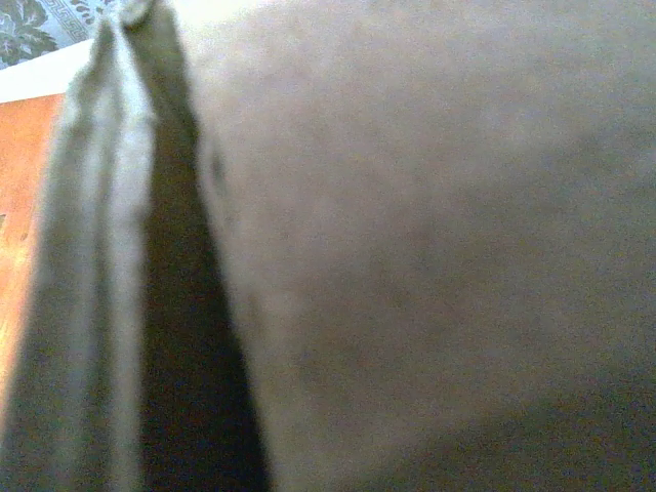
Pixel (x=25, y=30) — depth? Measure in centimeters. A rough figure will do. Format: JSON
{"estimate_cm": 32}
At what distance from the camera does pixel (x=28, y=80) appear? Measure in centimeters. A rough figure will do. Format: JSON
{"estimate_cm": 31}
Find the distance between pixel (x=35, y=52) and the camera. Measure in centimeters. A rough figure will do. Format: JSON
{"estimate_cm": 33}
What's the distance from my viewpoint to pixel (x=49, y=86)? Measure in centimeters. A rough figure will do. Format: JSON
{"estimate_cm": 30}
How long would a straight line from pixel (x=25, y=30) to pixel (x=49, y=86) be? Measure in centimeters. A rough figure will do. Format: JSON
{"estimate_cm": 6}
